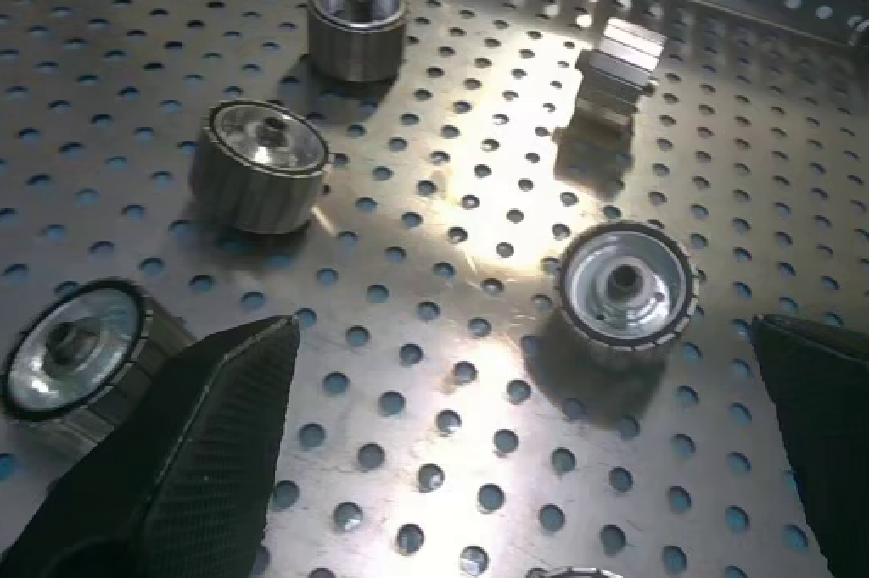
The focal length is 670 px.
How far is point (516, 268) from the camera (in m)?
0.197
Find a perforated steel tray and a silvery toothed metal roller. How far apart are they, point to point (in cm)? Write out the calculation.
Perforated steel tray: at (92, 5), depth ≈ 24.2 cm
Silvery toothed metal roller: at (262, 161), depth ≈ 17.8 cm
Difference across the image ≈ 10.8 cm
Depth difference = 24.2 − 17.8 = 6.4 cm
Distance = √(difference across the image² + depth difference²) = √(10.8² + 6.4²) = 12.6 cm
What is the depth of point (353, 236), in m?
0.196
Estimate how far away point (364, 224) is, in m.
0.199
